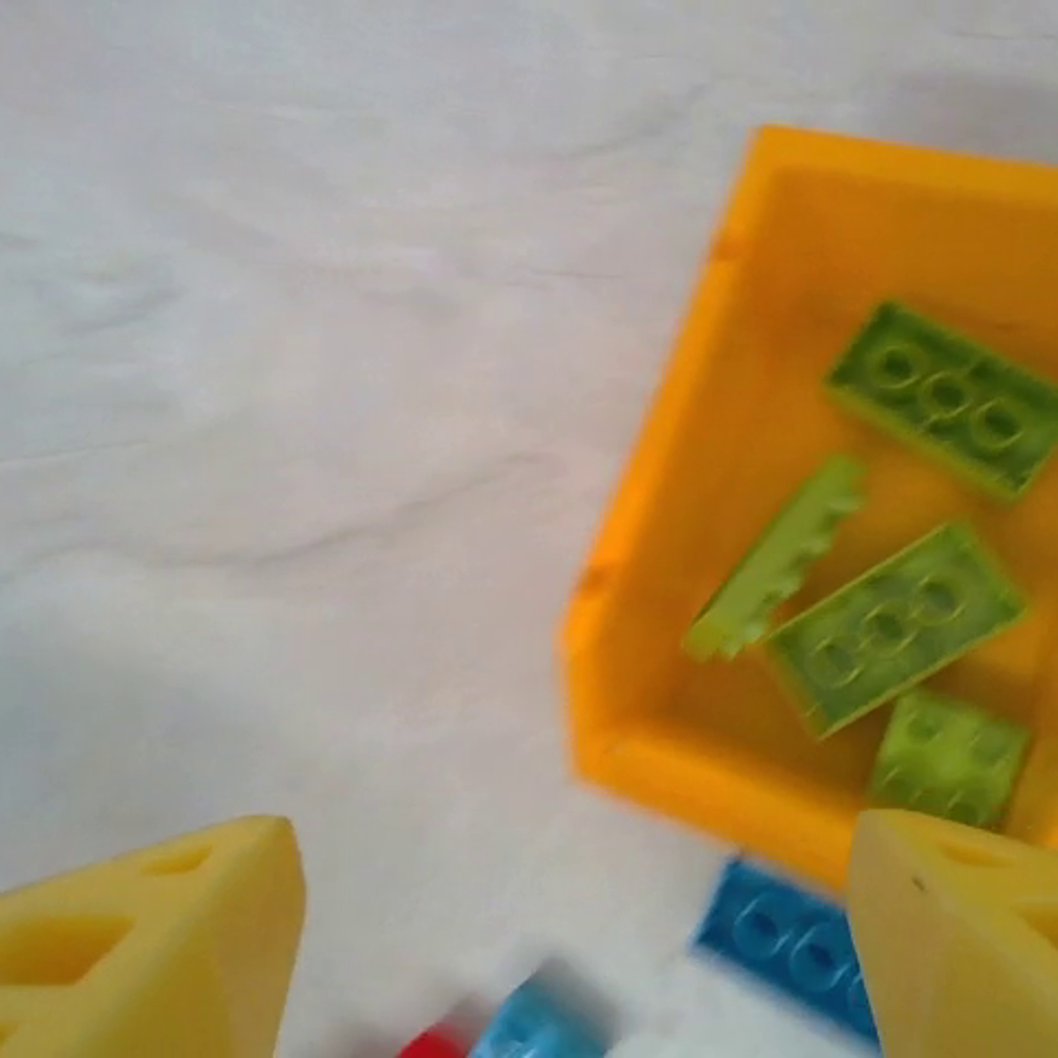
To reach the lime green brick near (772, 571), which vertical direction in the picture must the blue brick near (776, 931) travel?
up
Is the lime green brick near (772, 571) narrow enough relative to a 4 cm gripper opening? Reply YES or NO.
YES
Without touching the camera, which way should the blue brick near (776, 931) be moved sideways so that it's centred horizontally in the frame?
left
